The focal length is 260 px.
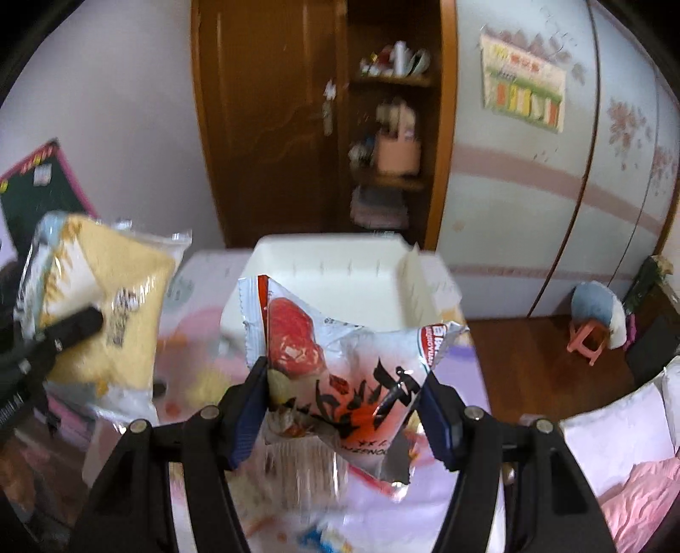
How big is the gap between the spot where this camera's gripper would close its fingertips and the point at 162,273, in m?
0.14

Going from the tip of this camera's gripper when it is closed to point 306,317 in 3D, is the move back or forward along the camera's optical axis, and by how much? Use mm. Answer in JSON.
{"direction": "back", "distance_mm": 21}

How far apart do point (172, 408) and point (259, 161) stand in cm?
148.1

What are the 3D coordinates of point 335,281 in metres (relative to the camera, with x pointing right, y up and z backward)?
(-0.011, 0.024, -0.546)

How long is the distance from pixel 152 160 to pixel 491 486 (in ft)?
4.72

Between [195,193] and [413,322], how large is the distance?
1.50 metres

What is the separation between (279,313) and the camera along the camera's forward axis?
0.11m

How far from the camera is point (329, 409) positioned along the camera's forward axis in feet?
0.28

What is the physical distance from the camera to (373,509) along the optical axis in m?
0.23

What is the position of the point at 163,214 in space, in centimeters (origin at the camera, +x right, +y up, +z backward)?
(-90.4, 40.3, -105.5)

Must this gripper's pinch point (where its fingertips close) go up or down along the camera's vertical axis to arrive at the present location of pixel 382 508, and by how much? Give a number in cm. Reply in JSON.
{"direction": "down", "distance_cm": 22.1}

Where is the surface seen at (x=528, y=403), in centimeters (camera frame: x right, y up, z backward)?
(90.5, -52.8, -92.7)

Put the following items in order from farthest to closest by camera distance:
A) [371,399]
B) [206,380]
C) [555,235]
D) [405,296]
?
[555,235] → [405,296] → [206,380] → [371,399]

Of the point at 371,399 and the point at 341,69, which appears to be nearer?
the point at 371,399

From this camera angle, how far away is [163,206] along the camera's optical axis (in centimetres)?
104.4

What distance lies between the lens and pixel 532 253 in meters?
1.01

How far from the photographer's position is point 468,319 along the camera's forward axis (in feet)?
4.38

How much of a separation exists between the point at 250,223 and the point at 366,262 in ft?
4.59

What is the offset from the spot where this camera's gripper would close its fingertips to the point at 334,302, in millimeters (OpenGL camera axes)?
(-13, 18, -372)

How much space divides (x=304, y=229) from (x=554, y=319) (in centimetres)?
182.1

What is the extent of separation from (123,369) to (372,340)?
16.8 centimetres

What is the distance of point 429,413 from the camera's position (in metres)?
0.08

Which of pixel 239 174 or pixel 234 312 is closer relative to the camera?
pixel 234 312

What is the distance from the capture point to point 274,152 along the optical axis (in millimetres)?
1359

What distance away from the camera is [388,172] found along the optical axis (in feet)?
3.23

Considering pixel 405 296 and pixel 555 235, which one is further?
pixel 555 235

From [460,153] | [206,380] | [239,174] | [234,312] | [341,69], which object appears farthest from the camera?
[239,174]
